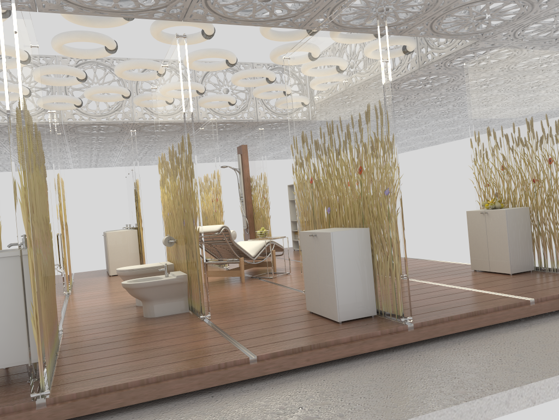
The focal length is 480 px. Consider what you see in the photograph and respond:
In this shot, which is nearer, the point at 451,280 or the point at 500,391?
the point at 500,391

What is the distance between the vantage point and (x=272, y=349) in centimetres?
328

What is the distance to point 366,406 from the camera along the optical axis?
263cm

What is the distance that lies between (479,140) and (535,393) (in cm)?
396

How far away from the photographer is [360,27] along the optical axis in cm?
386

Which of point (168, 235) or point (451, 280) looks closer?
point (451, 280)

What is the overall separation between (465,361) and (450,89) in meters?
6.48

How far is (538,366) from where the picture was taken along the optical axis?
3.01m

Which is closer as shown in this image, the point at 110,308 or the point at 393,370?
the point at 393,370

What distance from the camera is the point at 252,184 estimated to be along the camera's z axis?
10414 millimetres

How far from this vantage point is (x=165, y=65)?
5.03 meters

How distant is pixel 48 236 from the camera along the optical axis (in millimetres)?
3691

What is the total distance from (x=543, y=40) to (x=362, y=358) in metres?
3.98

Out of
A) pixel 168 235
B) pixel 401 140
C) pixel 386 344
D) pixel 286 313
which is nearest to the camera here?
pixel 386 344

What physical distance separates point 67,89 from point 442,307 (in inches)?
297

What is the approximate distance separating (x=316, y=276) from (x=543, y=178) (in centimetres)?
295

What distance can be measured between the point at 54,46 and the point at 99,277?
4513 millimetres

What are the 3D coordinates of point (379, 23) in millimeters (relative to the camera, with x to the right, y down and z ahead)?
(771, -1431, 3727)

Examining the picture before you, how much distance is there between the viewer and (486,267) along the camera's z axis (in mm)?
5644

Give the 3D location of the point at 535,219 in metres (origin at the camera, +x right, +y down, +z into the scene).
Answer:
(2.86, 0.10, 5.40)

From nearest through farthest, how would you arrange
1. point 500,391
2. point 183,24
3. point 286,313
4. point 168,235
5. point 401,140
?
point 500,391
point 286,313
point 183,24
point 168,235
point 401,140

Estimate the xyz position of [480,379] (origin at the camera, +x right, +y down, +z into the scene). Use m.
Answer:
(1.19, 1.00, 2.87)

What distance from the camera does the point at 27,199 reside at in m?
2.75
